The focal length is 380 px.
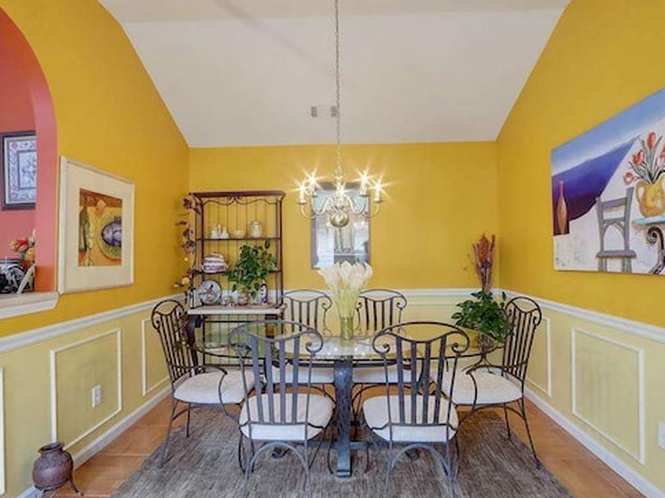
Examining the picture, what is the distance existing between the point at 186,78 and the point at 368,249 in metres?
2.45

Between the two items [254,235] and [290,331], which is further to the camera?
[254,235]

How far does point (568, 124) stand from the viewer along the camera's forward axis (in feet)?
9.06

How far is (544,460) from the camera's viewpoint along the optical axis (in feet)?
7.99

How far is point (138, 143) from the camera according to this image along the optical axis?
10.5 feet

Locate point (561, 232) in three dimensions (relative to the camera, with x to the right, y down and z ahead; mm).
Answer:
(1722, -125, 2846)

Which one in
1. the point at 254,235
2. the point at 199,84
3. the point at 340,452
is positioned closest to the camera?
the point at 340,452

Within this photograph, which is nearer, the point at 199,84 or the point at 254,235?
the point at 199,84

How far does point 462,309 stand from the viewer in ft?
13.0

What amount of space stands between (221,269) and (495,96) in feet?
10.6

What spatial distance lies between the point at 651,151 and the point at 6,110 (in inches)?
154

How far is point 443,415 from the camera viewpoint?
1.97 metres

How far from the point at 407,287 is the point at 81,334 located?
9.85 feet

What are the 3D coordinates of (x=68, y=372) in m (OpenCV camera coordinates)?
(-1.62, 0.76, 2.36)

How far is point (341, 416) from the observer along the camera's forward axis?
2.32 m

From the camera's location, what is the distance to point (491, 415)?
3.10m

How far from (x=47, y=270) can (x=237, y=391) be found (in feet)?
4.40

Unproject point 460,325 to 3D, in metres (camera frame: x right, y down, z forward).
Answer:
(1.29, 0.77, 3.81)

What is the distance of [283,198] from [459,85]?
2.10 meters

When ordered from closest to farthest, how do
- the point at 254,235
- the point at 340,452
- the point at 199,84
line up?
the point at 340,452, the point at 199,84, the point at 254,235

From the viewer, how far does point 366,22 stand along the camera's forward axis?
9.70ft

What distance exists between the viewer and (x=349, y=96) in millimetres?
3642

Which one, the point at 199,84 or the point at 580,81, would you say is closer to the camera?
the point at 580,81
